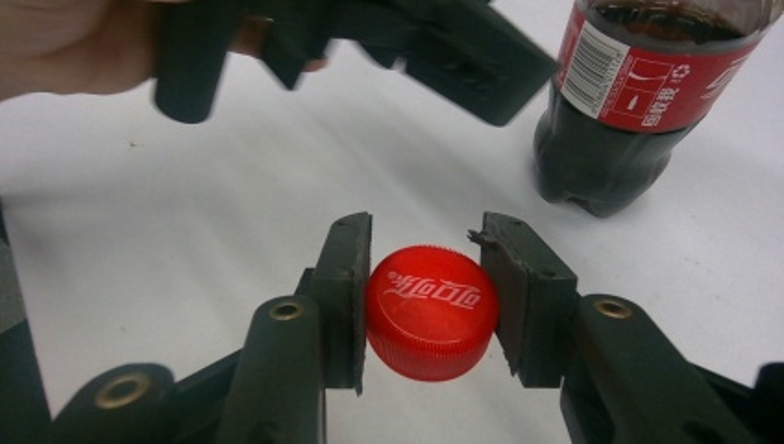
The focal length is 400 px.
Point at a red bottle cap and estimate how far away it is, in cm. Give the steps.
Pixel: (429, 320)
Endpoints: (432, 246), (432, 382)
Size in the image = 382 − 246 = 136 px
True size ≈ 2.6 cm
Depth = focal length × true size ÷ size in the image = 400 × 2.6 ÷ 136 = 7.6 cm
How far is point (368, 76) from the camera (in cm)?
28.4
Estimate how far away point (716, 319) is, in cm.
17.4
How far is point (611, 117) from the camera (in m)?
0.15
